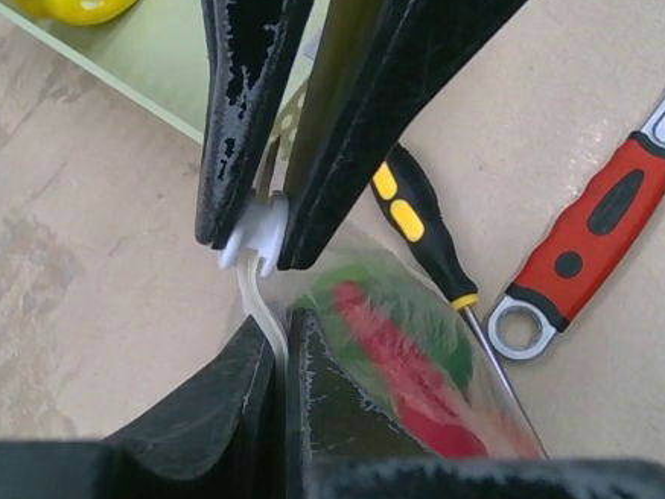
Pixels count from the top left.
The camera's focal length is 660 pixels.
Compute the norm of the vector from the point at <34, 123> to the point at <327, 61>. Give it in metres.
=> 0.433 metres.
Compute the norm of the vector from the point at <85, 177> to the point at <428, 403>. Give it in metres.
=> 0.321 metres.
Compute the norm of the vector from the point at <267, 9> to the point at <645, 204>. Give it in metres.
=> 0.298 metres.
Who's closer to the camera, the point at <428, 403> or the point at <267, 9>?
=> The point at <267, 9>.
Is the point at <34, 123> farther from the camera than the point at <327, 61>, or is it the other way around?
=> The point at <34, 123>.
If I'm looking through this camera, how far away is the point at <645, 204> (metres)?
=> 0.326 metres.
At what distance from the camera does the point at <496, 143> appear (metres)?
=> 0.371 metres.
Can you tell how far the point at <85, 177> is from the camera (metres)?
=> 0.442 metres.
